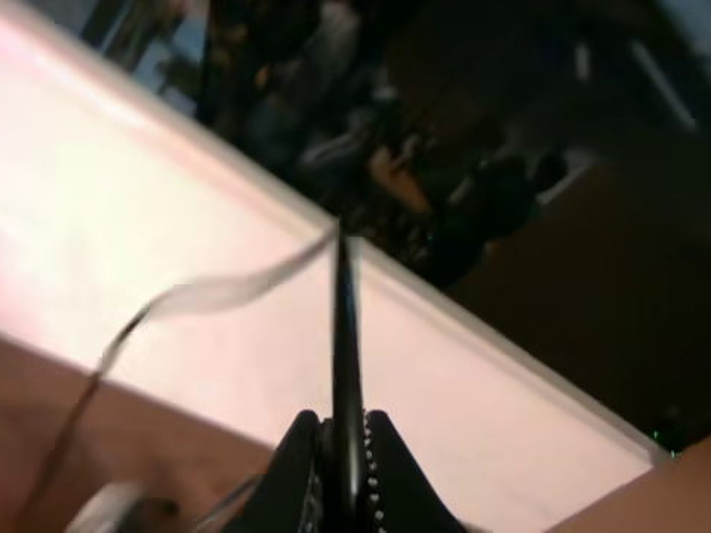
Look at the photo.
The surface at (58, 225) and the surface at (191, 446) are 14 inches apart.
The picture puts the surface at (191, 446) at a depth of 28 inches.
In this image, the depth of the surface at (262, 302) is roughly 25 inches.
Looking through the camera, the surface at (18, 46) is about 17 inches away.
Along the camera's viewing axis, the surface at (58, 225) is 21 inches out.
